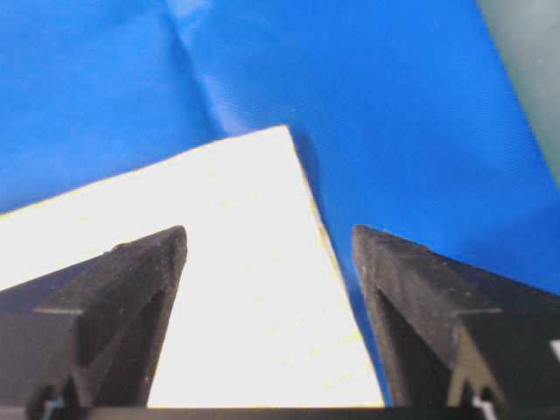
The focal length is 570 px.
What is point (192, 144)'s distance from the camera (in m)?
0.247

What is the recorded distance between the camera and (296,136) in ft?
0.823

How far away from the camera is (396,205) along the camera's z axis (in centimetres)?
24.9

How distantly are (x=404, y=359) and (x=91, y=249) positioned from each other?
0.150 m

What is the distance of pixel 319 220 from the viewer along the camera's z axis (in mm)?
243

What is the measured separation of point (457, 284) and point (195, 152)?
164 millimetres

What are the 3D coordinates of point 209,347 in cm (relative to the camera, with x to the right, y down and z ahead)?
(-2.7, 5.3, 23.2)

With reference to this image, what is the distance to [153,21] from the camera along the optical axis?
0.255 meters

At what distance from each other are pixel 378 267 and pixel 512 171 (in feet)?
0.486

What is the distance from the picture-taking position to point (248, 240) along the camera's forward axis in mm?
240

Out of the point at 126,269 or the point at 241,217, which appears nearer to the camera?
the point at 126,269

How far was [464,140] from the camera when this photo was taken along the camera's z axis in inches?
10.07

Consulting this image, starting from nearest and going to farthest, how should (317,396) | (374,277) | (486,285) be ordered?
(486,285) → (374,277) → (317,396)

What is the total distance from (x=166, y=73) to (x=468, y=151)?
0.139 meters

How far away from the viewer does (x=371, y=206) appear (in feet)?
0.813

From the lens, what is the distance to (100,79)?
0.250 metres

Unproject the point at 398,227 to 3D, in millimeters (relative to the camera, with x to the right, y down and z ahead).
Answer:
(53, 4, 247)

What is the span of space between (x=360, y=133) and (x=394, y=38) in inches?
1.92

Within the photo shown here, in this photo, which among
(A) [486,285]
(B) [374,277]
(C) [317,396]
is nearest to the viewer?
(A) [486,285]

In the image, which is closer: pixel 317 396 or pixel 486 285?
pixel 486 285

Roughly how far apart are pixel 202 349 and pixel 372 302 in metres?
0.104

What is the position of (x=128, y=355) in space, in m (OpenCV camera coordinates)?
(-0.032, 0.029, 0.121)
